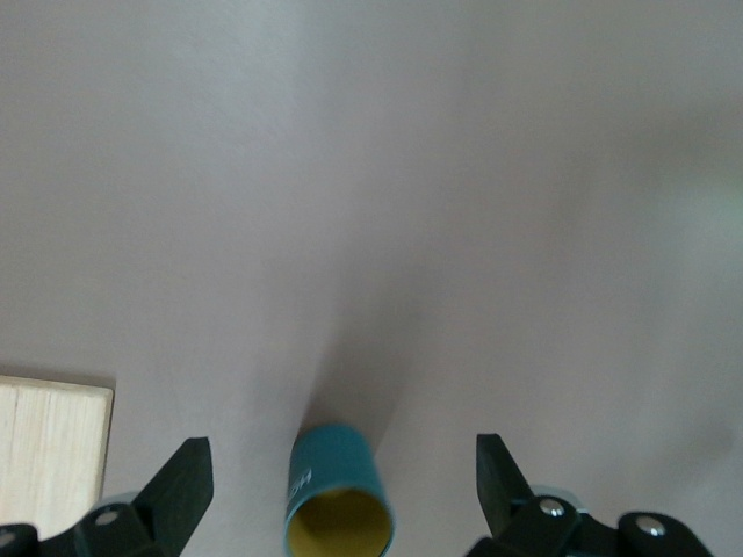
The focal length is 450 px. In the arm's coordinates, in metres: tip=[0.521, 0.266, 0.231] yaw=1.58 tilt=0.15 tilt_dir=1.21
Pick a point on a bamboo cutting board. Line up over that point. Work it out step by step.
Bamboo cutting board: at (52, 422)
Going straight down, the gripper lands at: (323, 307)
Error right in the picture ≈ -0.213 m
Error up in the picture ≈ -0.078 m
Picture right, in the arm's axes = (cos(yaw), sin(yaw)) = (cos(1.58), sin(1.58)) = (-0.009, 1.000)
Picture up, in the arm's axes = (-sin(yaw), cos(yaw)) = (-1.000, -0.009)
Move = error right × picture right + error up × picture up = -0.213 × (-0.009, 1.000) + (-0.078) × (-1.000, -0.009) = (0.080, -0.212) m
Target = tip + move = (0.521, 0.266) + (0.080, -0.212) = (0.601, 0.054) m
Length of the move = √(0.080² + (-0.212)²) = 0.227 m
Lined up before the move (within 0.02 m)? 0.227 ≥ 0.02, so no
